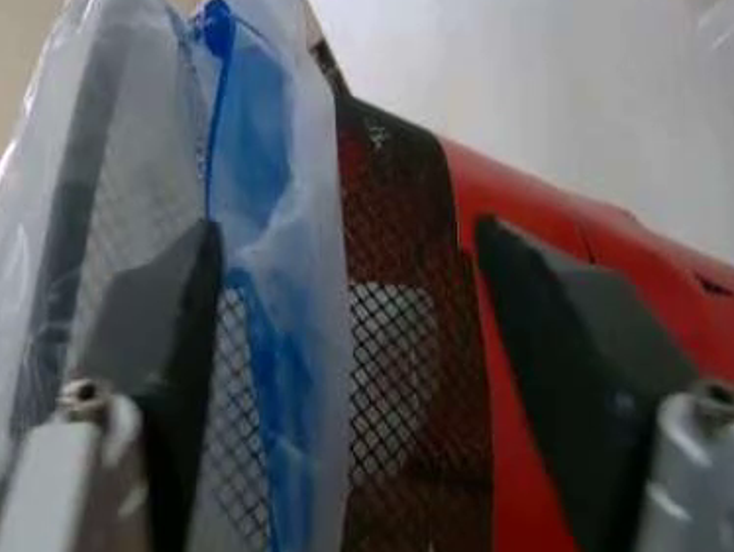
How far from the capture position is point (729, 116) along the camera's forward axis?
508mm

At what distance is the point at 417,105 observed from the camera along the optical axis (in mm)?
880

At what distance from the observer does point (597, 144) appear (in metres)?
0.635

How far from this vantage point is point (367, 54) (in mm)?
931

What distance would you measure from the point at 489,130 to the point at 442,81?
81 mm

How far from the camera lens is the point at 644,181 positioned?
60.7 centimetres

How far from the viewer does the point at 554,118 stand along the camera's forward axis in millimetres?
667

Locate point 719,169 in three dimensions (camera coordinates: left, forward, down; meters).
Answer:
(-0.275, 0.536, -0.063)

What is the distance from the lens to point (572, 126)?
0.652 metres

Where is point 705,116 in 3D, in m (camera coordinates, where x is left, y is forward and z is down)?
(-0.259, 0.524, -0.093)

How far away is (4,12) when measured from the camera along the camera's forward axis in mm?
1824
